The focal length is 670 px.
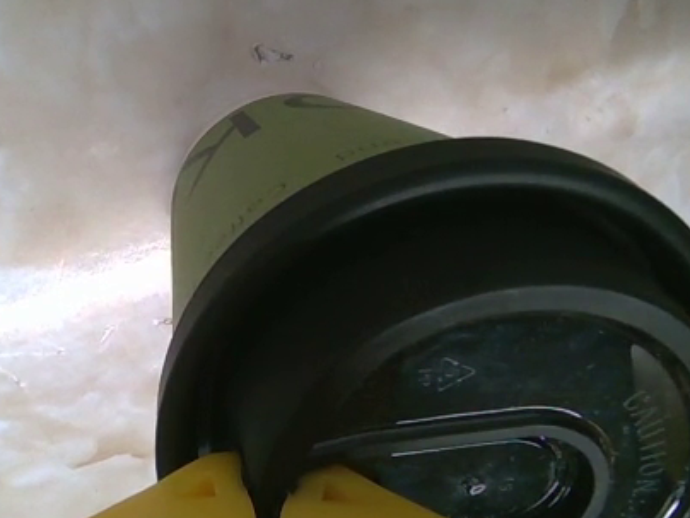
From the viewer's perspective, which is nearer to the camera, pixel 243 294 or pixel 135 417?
pixel 243 294

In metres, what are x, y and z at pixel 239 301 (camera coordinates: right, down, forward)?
(-0.013, 0.005, 0.085)

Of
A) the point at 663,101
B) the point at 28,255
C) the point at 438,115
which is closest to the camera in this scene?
the point at 28,255

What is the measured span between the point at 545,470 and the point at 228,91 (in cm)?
12.8

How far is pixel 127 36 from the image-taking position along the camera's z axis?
16.7cm

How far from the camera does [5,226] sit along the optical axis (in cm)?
17.7

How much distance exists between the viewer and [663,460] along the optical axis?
0.330ft

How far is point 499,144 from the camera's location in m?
0.086

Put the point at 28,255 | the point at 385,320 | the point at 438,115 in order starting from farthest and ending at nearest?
the point at 438,115 > the point at 28,255 > the point at 385,320

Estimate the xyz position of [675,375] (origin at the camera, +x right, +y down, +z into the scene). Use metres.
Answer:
(0.042, 0.015, 0.092)

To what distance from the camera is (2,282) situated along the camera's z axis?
0.183m

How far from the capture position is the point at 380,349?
7.6 centimetres

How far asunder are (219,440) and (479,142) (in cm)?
5.4

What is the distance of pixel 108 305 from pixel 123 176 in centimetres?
4.1

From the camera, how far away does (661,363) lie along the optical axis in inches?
3.59

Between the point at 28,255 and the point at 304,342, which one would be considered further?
the point at 28,255

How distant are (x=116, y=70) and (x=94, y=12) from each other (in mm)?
15

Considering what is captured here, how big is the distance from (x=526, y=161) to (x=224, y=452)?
0.055 meters

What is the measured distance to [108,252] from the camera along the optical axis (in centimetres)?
19.0

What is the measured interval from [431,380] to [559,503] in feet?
0.110

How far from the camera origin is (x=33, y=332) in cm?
19.2

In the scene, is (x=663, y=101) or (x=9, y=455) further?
(x=663, y=101)

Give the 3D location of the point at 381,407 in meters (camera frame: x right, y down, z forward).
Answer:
(0.004, 0.019, 0.086)
